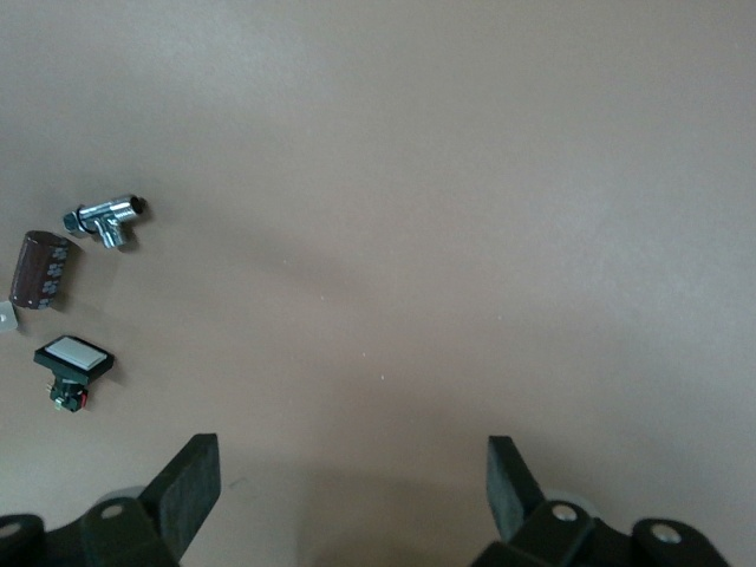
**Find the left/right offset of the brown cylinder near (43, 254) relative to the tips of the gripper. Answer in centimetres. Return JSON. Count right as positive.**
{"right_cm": -26.4}

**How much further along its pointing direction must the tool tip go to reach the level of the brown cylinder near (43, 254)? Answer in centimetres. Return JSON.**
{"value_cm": 20.9}

